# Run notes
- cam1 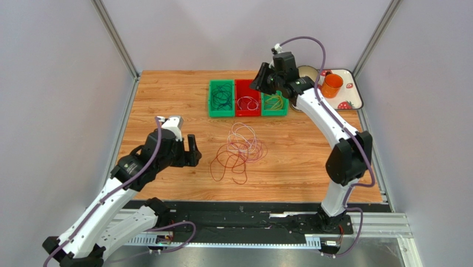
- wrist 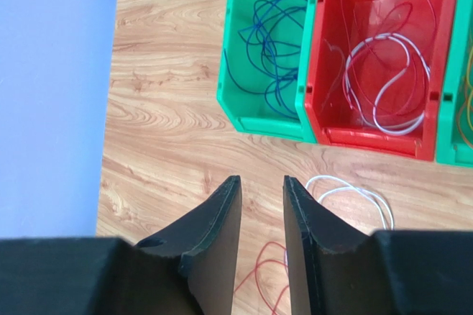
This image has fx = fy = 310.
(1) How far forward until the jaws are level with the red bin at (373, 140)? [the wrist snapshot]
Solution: About 12.1cm.
